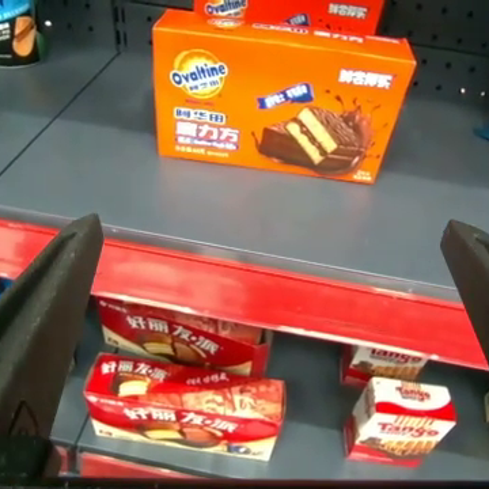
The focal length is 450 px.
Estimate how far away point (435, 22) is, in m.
0.444
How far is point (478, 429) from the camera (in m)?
0.662
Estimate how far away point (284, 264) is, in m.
0.288
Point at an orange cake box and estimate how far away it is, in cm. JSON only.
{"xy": [280, 95], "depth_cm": 31.1}
